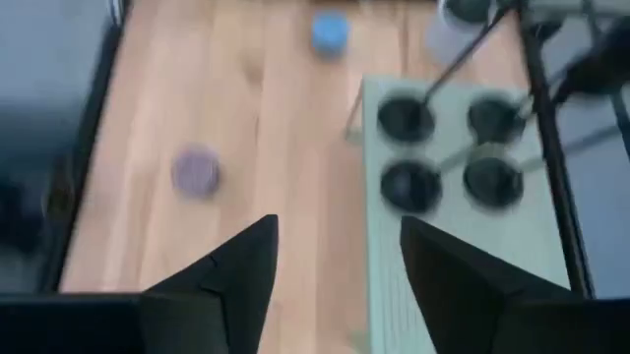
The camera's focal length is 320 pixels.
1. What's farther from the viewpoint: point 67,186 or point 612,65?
point 67,186
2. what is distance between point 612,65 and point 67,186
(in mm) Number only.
613
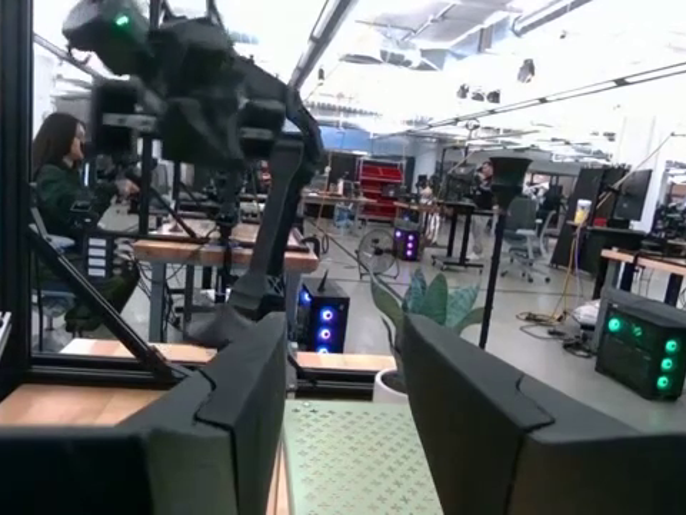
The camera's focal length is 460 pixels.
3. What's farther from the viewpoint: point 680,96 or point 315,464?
point 680,96
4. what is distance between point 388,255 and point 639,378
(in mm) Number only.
3220
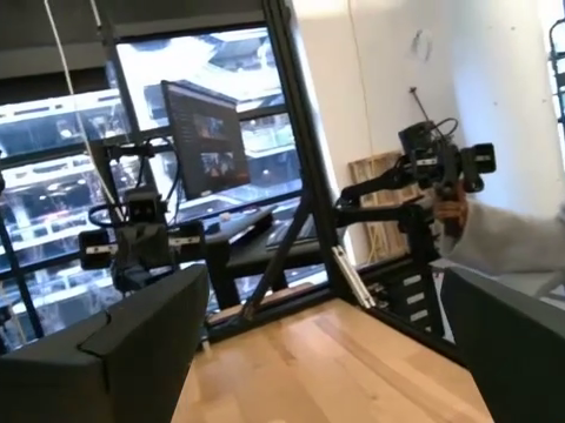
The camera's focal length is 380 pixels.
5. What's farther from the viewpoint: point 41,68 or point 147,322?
point 41,68
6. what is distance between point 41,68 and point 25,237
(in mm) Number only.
1365
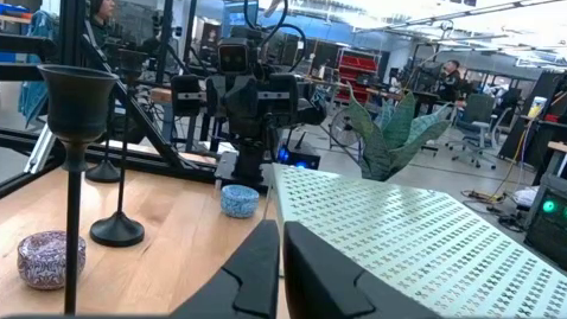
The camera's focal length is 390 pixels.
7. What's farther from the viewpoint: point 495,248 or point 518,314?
point 495,248
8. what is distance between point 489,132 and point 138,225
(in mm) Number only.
6121
